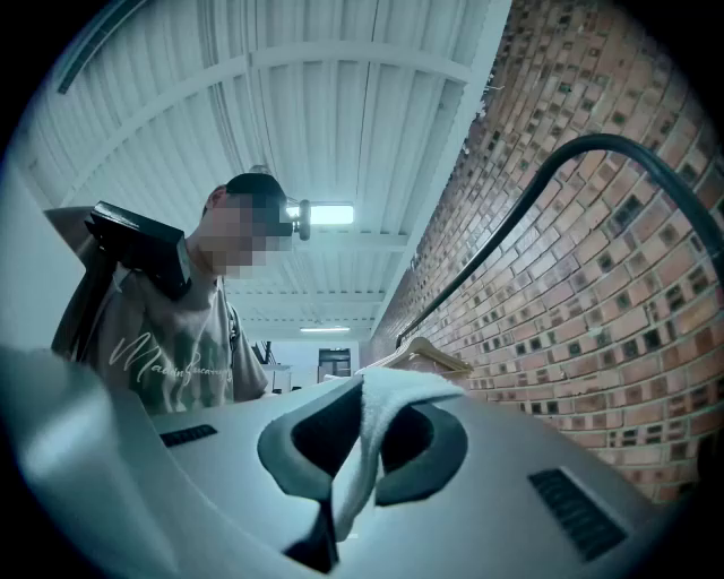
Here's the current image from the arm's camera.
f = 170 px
Let me know the depth of the rail at 501,231. Measure in feet.
It's roughly 0.8 feet from the lens.
Compute the depth of pixel 295,255 in camera coordinates. Measure in feet.
Close to 7.4 feet.
distance from camera to pixel 235,301 (feet)?
I'd say 10.2 feet.
What's the depth of pixel 393,173 in this frame (feet)?
The camera is 4.5 feet from pixel 393,173.
farther from camera: pixel 277,378 than pixel 497,374? Yes or no?
yes
If I drew a straight line from the rail at 501,231 to pixel 235,301, how long would it be (feet)?
Straight line: 13.7 feet.
